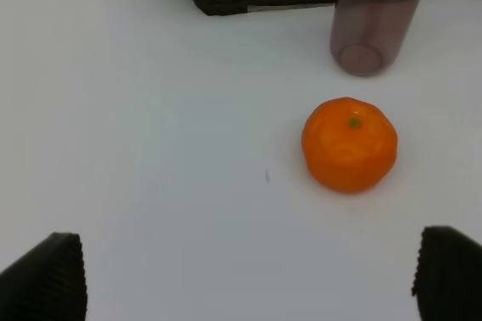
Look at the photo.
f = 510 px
How wide is the orange where the fingers would close on it? Reply in plain English. -> The orange measures 2.9 inches across.
What's the distance to the cup from the camera position? Reply in plain English. -> The distance between the lens and the cup is 16.9 inches.
Quick one: depth of the orange? Reply in plain English. -> The orange sits 15.4 inches from the camera.
